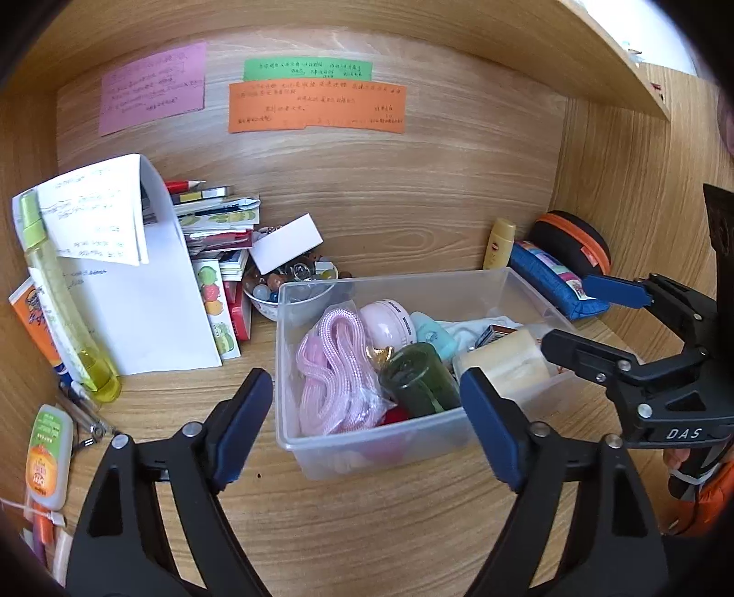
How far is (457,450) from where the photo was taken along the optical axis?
19.6 centimetres

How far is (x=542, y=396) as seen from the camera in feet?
0.565

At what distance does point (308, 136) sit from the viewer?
11.07 inches

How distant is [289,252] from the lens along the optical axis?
0.895ft

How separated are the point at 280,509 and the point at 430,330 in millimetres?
188

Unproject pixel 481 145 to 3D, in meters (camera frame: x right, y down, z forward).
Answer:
(0.167, -0.220, 0.344)

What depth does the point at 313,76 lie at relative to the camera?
23.9cm

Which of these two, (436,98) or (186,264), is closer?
(186,264)

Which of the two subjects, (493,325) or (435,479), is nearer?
(435,479)

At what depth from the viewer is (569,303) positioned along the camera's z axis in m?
0.300

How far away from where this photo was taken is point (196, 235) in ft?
0.646

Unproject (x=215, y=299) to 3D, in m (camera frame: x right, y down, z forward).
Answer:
(-0.136, 0.003, 0.229)

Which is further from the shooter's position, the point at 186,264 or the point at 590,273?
the point at 590,273

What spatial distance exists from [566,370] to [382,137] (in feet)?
1.038

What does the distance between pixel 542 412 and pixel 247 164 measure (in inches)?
15.61

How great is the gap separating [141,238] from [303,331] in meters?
0.194

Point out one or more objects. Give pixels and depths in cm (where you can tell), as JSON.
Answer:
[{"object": "bagged pink cord", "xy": [328, 372]}, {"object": "folded white paper", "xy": [152, 299], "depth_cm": 19.6}, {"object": "clear plastic bin", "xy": [294, 441]}, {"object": "dark green jar", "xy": [420, 379], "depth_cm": 16.1}, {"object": "wooden table", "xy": [367, 528], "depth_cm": 14.2}, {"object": "round pink case", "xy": [388, 322], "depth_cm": 23.5}]

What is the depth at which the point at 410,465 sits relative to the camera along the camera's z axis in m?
0.186
